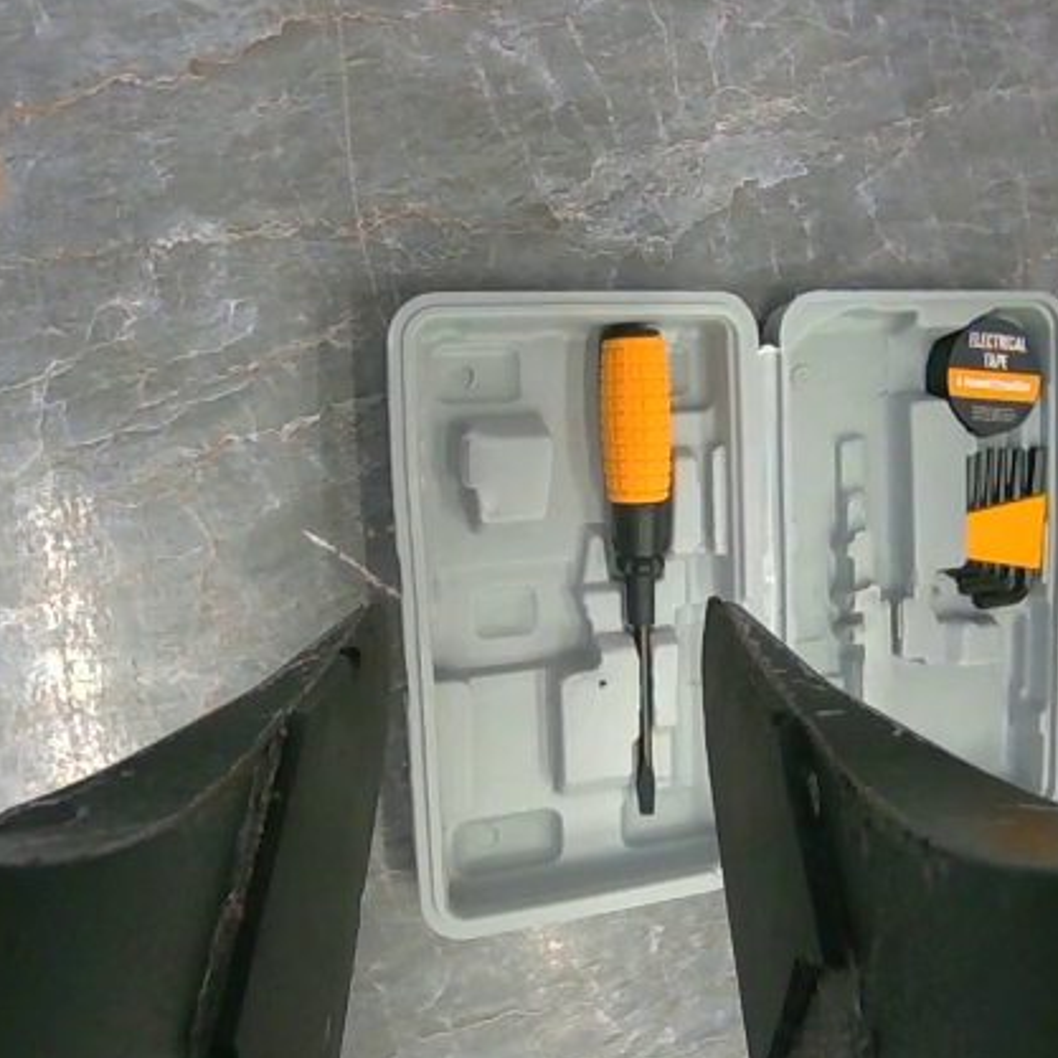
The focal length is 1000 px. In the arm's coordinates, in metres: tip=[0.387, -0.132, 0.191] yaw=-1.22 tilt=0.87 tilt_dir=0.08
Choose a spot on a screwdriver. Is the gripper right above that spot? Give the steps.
Screwdriver: at (635, 386)
Spot straight below the gripper: (393, 550)
Gap right in the picture ≈ 0.076 m
Gap up in the picture ≈ 0.050 m
Picture right, in the arm's axes = (cos(yaw), sin(yaw)) = (cos(-1.22), sin(-1.22)) = (0.344, -0.939)
Picture up, in the arm's axes = (-sin(yaw), cos(yaw)) = (0.939, 0.344)
Move = gap right × picture right + gap up × picture up = 0.076 × (0.344, -0.939) + 0.050 × (0.939, 0.344) = (0.073, -0.054) m
New position = tip + move = (0.387, -0.132) + (0.073, -0.054) = (0.460, -0.186) m
Distance to move = √(0.073² + (-0.054)²) = 0.091 m
Lined up (within 0.02 m)? 0.091 ≥ 0.02, so no
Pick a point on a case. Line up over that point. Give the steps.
Case: at (815, 452)
Spot straight below the gripper: (393, 550)
Gap right in the picture ≈ 0.154 m
Gap up in the picture ≈ 0.030 m
Picture right, in the arm's axes = (cos(yaw), sin(yaw)) = (cos(-1.22), sin(-1.22)) = (0.344, -0.939)
Picture up, in the arm's axes = (-sin(yaw), cos(yaw)) = (0.939, 0.344)
Move = gap right × picture right + gap up × picture up = 0.154 × (0.344, -0.939) + 0.030 × (0.939, 0.344) = (0.081, -0.134) m
New position = tip + move = (0.387, -0.132) + (0.081, -0.134) = (0.468, -0.266) m
Distance to move = √(0.081² + (-0.134)²) = 0.157 m
Already lined up (within 0.02 m)? 0.157 ≥ 0.02, so no
